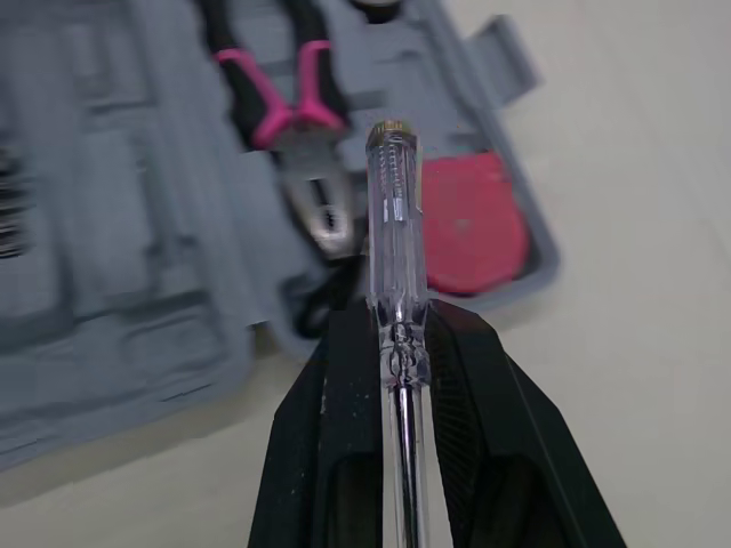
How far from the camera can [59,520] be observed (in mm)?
134

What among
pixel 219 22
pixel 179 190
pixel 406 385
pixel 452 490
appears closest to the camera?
pixel 452 490

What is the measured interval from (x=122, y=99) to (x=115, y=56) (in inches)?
0.82

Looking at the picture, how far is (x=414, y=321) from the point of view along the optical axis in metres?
0.098

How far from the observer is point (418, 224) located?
110 mm

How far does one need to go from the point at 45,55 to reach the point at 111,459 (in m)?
0.154

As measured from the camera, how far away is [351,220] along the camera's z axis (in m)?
0.170

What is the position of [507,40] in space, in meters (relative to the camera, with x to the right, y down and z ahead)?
(0.061, -0.102, 0.190)

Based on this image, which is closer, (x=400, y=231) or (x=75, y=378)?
(x=400, y=231)

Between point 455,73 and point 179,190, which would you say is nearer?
point 179,190

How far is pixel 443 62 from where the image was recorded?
0.675 feet

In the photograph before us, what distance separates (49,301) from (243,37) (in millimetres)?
130

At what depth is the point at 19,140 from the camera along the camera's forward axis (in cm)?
15.8

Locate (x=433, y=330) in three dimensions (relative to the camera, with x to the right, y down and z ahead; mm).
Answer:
(14, 11, 89)

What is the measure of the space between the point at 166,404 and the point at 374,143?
0.100 meters

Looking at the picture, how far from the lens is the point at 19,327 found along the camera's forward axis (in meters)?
0.139

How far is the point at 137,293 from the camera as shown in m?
0.147

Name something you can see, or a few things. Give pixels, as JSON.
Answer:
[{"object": "clear-handled screwdriver", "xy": [392, 227]}]
